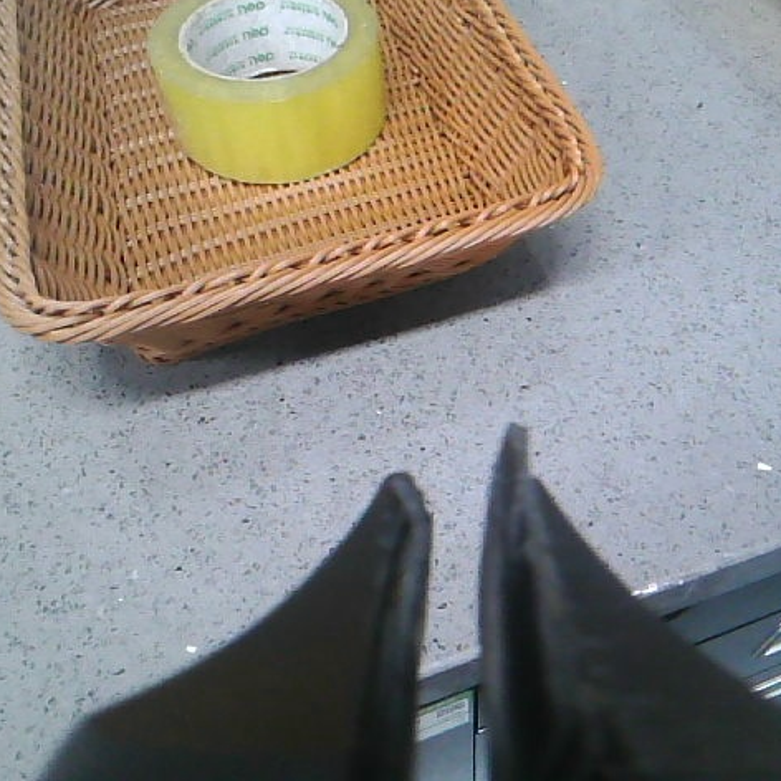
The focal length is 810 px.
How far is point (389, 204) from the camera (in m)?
0.400
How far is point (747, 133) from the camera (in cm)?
44.4
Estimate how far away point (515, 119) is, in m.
0.378
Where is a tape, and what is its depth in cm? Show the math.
Position in the image: (310, 119)
Edge pixels: (159, 85), (384, 85)
Size in pixels = 384 - 159 = 225 px
Physical size ~ 10.5 cm
Depth = focal length * physical size / size in pixels = 810 * 10.5 / 225 = 37.8 cm
